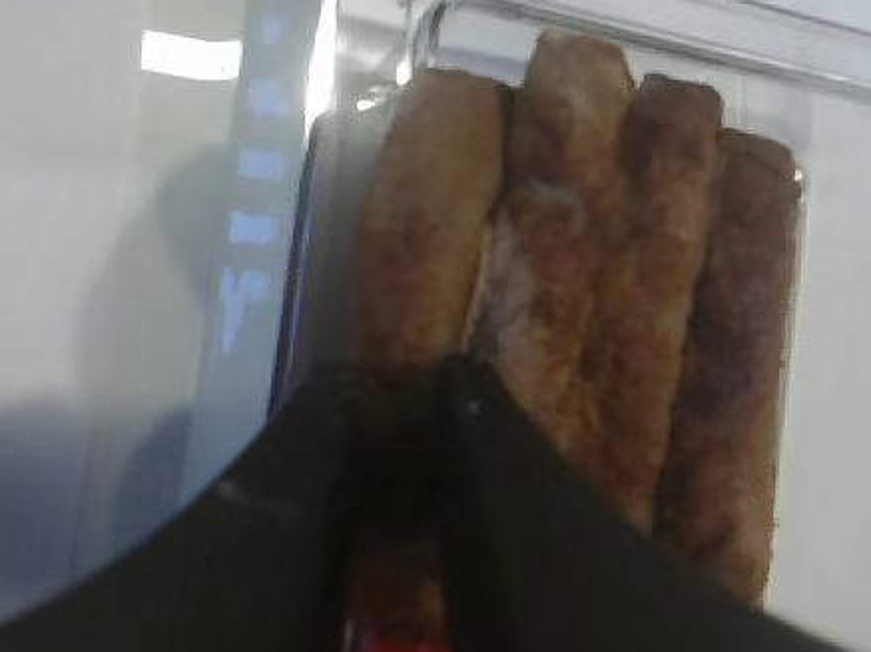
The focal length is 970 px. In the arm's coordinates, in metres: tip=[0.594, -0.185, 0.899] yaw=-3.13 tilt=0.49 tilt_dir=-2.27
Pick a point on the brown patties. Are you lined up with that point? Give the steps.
Brown patties: pixel (634, 310)
Where the gripper would land: (398, 436)
Error right in the picture ~ 0.035 m
Error up in the picture ~ 0.016 m
Picture right, in the arm's axes = (cos(yaw), sin(yaw)) = (cos(-3.13), sin(-3.13)) = (-1.000, -0.012)
Picture up, in the arm's axes = (-sin(yaw), cos(yaw)) = (0.012, -1.000)
Move = error right * picture right + error up * picture up = 0.035 * (-1.000, -0.012) + 0.016 * (0.012, -1.000) = (-0.035, -0.016) m
New position = tip + move = (0.594, -0.185) + (-0.035, -0.016) = (0.559, -0.201) m
Length of the move = sqrt((-0.035)**2 + (-0.016)**2) = 0.038 m
Lined up (within 0.02 m)? 0.038 >= 0.02, so no
